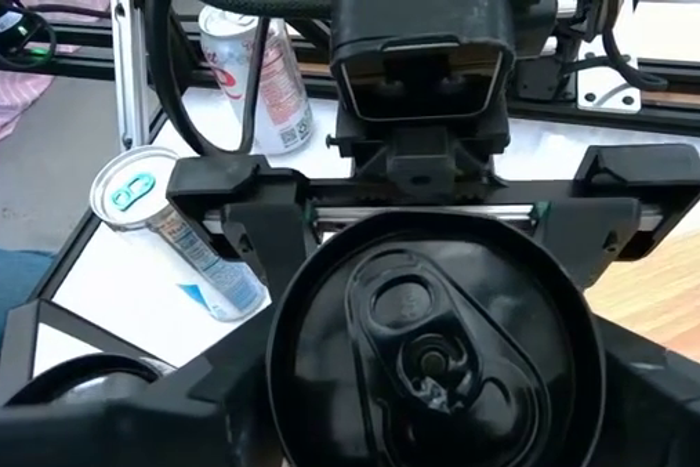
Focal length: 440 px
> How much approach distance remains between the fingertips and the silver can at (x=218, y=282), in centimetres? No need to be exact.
16
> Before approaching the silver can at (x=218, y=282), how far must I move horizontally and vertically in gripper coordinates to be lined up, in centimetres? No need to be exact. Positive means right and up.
(-11, -6)
